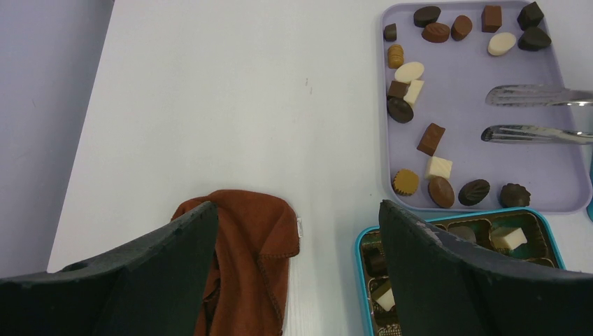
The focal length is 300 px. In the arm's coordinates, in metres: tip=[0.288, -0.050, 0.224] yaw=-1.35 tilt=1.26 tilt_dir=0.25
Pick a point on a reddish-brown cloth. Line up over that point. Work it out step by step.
Reddish-brown cloth: at (243, 300)
Spot straight below the gripper: (318, 253)
Offset right in the picture ≈ -0.075 m
Offset up in the picture ≈ -0.049 m
Picture right, in the arm's axes = (cos(yaw), sin(yaw)) = (cos(-1.35), sin(-1.35)) = (0.219, -0.976)
Picture up, in the arm's axes = (-sin(yaw), cos(yaw)) = (0.976, 0.219)
Move = offset right × picture right + offset up × picture up = -0.075 × (0.219, -0.976) + (-0.049) × (0.976, 0.219) = (-0.064, 0.062) m
New position = tip + move = (0.288, -0.050) + (-0.064, 0.062) = (0.224, 0.012) m
Distance to move = √((-0.064)² + 0.062²) = 0.089 m
Lined up already (within 0.02 m)? 0.089 ≥ 0.02, so no
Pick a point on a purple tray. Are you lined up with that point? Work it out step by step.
Purple tray: at (463, 71)
Spot straight below the gripper: (318, 253)
Offset right in the picture ≈ 0.203 m
Offset up in the picture ≈ 0.229 m
Picture right, in the arm's axes = (cos(yaw), sin(yaw)) = (cos(-1.35), sin(-1.35)) = (0.219, -0.976)
Picture up, in the arm's axes = (-sin(yaw), cos(yaw)) = (0.976, 0.219)
Move = offset right × picture right + offset up × picture up = 0.203 × (0.219, -0.976) + 0.229 × (0.976, 0.219) = (0.268, -0.148) m
New position = tip + move = (0.288, -0.050) + (0.268, -0.148) = (0.556, -0.198) m
Distance to move = √(0.268² + (-0.148)²) = 0.306 m
Lined up (within 0.02 m)? 0.306 ≥ 0.02, so no
